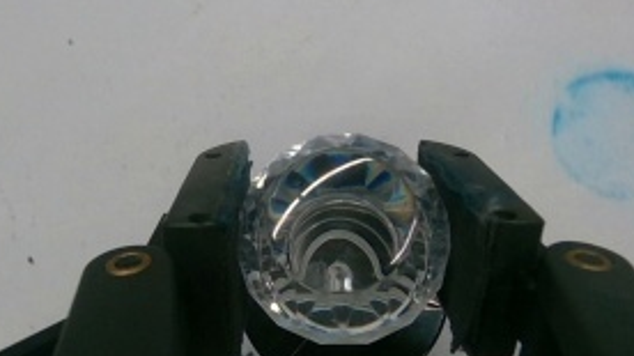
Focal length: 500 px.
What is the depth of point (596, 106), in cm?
17.2
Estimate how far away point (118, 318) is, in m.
0.066
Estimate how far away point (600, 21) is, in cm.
18.2
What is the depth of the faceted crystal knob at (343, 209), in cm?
9.7
